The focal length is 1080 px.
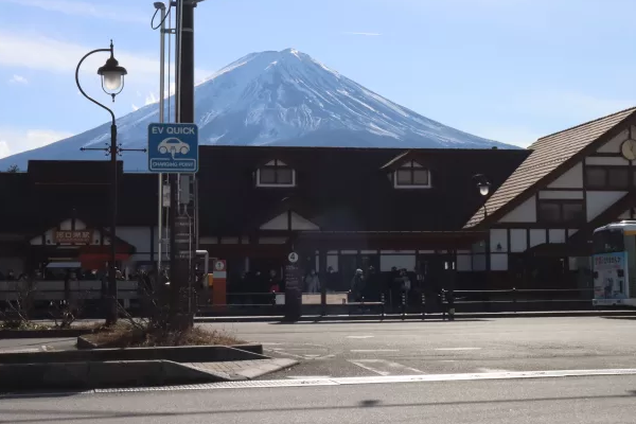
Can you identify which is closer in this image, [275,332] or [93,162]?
[275,332]

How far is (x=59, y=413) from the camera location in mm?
10698

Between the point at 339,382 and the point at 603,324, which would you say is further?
the point at 603,324

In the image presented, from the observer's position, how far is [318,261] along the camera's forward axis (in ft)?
145

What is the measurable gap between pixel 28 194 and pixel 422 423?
3783 cm

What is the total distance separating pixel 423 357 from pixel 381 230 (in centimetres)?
2822

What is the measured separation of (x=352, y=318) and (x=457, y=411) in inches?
904

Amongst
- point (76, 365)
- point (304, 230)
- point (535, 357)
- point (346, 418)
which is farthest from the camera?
point (304, 230)

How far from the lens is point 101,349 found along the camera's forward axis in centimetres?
1465

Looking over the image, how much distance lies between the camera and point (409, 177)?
48.2 m

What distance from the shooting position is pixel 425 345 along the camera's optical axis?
19.4 meters

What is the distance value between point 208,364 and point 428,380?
321 centimetres

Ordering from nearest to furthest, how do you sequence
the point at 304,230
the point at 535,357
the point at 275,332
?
the point at 535,357, the point at 275,332, the point at 304,230

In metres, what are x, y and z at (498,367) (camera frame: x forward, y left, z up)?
(15.12, -2.52, -2.16)

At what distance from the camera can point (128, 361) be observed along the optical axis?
13259 mm

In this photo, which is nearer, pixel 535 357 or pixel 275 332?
pixel 535 357

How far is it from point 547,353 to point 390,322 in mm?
12772

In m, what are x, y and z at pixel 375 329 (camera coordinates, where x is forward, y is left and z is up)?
(25.42, -1.35, -2.73)

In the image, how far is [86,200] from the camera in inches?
1752

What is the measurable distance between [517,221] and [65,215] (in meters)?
18.1

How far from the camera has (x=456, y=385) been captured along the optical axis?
1289cm

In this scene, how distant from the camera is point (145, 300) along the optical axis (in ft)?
56.0

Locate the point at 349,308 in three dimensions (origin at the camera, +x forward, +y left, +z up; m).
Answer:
(35.37, -1.02, -3.15)
